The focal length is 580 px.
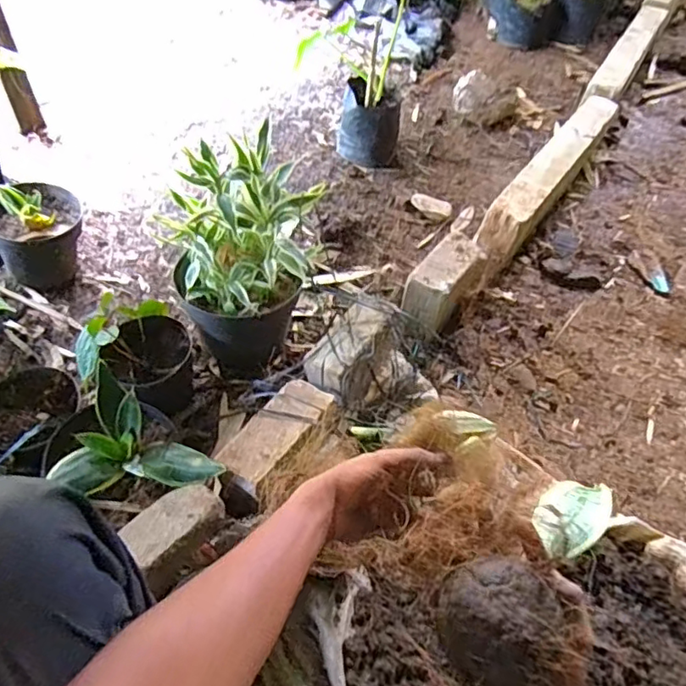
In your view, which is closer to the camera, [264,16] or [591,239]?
[591,239]

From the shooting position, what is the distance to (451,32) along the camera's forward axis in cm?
201.0

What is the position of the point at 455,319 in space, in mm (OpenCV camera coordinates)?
(210, -45, 1104)

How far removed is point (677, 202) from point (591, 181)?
203mm

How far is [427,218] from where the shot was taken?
1.369 meters

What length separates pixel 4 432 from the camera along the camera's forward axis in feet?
2.737

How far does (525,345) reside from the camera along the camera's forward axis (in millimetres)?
1125

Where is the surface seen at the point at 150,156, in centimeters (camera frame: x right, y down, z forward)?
(-50.0, -48.2, 147.0)

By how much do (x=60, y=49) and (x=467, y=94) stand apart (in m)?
1.266

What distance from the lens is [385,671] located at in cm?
69.8

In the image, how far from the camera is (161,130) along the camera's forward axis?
61.35 inches

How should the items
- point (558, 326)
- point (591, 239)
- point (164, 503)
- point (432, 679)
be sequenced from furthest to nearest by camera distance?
point (591, 239), point (558, 326), point (164, 503), point (432, 679)

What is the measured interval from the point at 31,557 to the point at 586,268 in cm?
123.1

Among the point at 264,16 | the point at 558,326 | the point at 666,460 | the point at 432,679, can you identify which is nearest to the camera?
the point at 432,679

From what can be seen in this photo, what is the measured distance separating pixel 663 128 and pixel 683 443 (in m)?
1.089

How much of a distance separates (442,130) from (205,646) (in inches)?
61.59

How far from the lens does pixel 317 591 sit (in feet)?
2.537

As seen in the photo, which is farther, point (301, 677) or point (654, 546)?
point (654, 546)

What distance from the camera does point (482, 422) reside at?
0.999 m

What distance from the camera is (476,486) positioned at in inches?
19.73

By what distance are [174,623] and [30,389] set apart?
676mm

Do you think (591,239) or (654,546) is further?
(591,239)

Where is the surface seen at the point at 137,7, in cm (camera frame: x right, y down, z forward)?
(-73.0, -119.0, 201.1)
